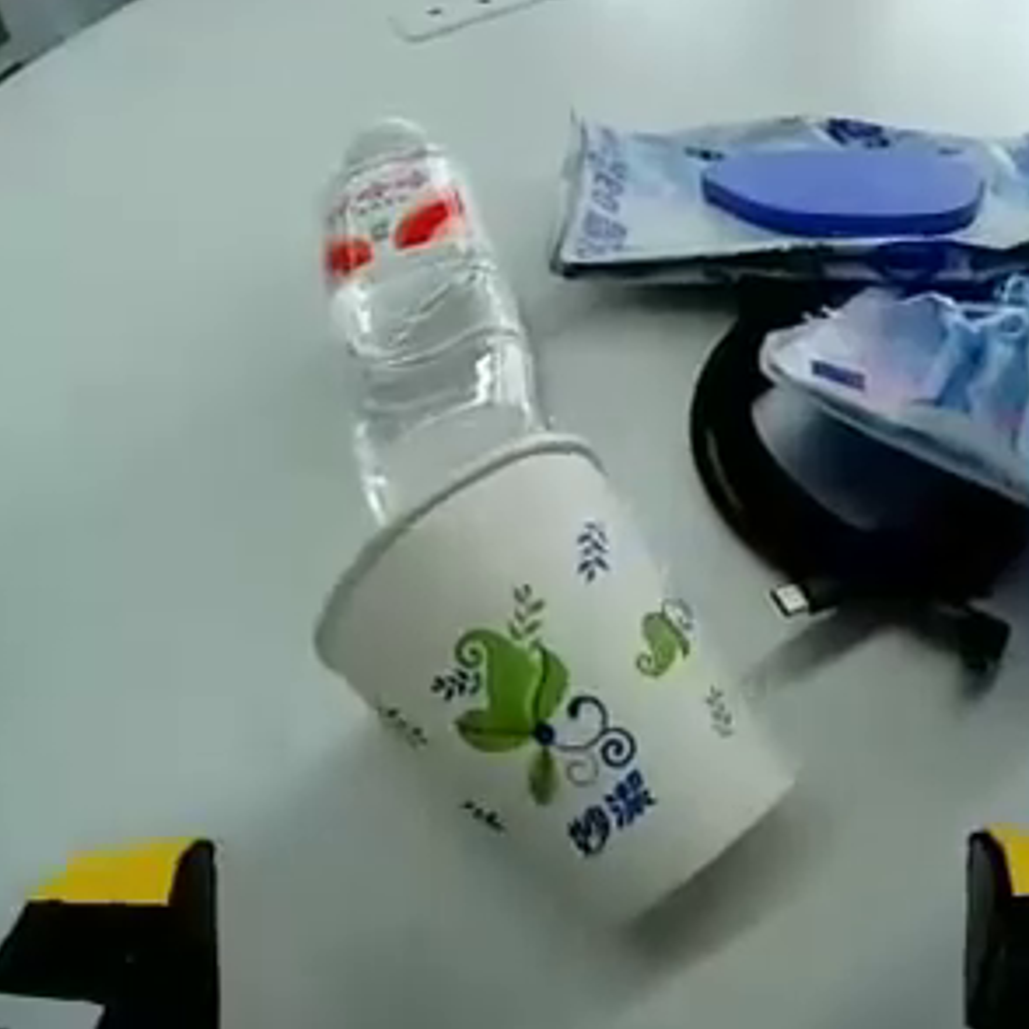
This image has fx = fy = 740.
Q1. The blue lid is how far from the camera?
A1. About 0.229 m from the camera.

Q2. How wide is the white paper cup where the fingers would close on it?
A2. I'd estimate 0.055 m.

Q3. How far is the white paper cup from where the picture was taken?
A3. Approximately 0.119 m.

